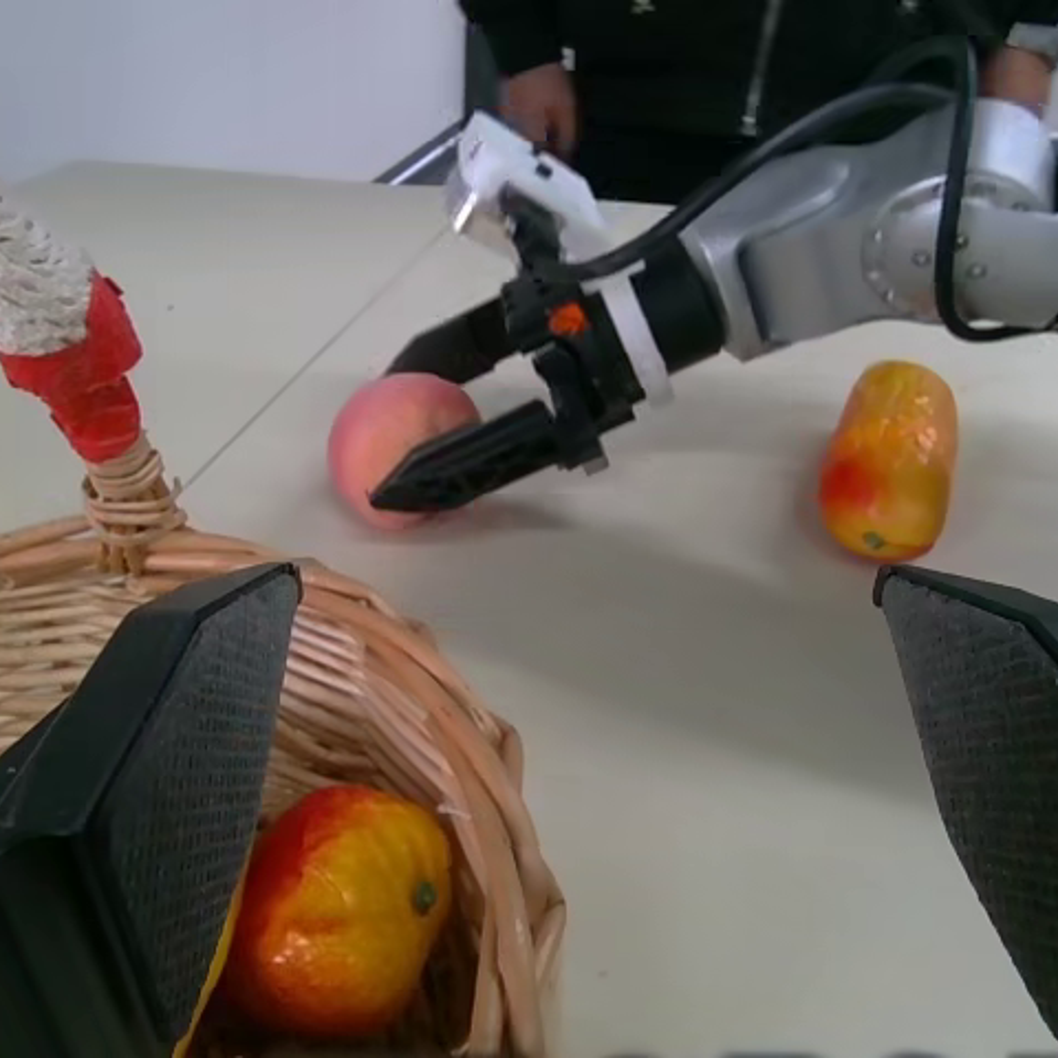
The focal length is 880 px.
If someone behind the camera can't find the orange-red fruit at <889, 463>, should I say check to the right or left of the peach at <393, 413>?
(A) right
(B) left
(A)
If a laser dot intended for the peach at <393, 413> fell on the orange-red fruit at <889, 463>, would the dot be off to the left or right of where it should be?
(A) right
(B) left
(A)
